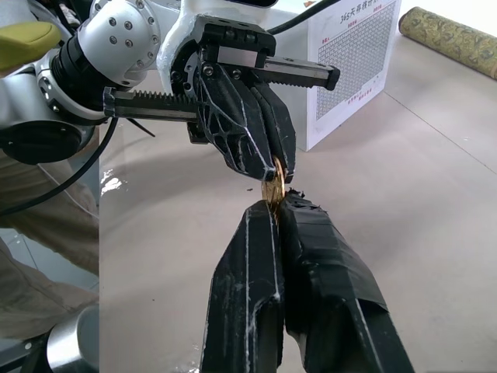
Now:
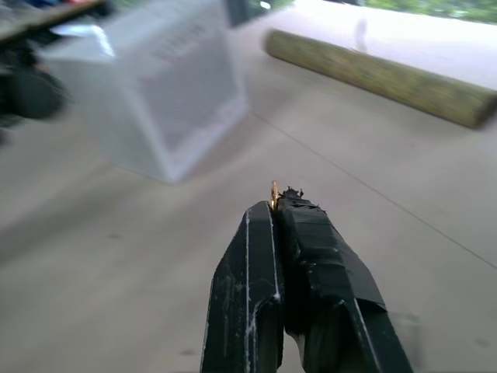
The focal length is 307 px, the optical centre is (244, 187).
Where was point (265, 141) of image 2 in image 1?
[405, 127]
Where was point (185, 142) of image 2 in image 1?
[330, 111]
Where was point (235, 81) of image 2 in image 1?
[384, 58]
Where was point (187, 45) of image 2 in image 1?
[364, 11]
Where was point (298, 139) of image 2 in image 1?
[442, 132]
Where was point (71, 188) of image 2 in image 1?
hidden
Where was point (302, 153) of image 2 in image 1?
[447, 148]
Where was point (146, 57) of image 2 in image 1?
[331, 17]
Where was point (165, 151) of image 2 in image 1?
[313, 116]
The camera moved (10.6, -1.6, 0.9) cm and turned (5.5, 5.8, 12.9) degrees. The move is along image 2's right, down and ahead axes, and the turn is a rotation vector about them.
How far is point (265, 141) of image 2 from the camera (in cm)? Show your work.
In image 1: (405, 127)
Lens distortion: small
Corrected for the turn = (405, 127) rotated by (-5.5, -5.8, -12.9) degrees = (352, 130)
Disparity in x = 352 - 265 = 87 px
Pixels from centre = 352 - 244 = 108 px
Depth = (focal length · move right - pixels from centre · move ahead) / disparity = (307 · 10.6 - 108 · 0.9) / 87 = (3254.2 - 97.2) / 87 = 3157 / 87 = 36.3 cm
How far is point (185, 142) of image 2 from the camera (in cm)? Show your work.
In image 1: (330, 111)
Lens distortion: small
Corrected for the turn = (330, 111) rotated by (-5.5, -5.8, -12.9) degrees = (281, 130)
Disparity in x = 281 - 185 = 96 px
Pixels from centre = 281 - 244 = 37 px
Depth = (focal length · move right - pixels from centre · move ahead) / disparity = (307 · 10.6 - 37 · 0.9) / 96 = (3254.2 - 33.3) / 96 = 3220.9 / 96 = 33.6 cm
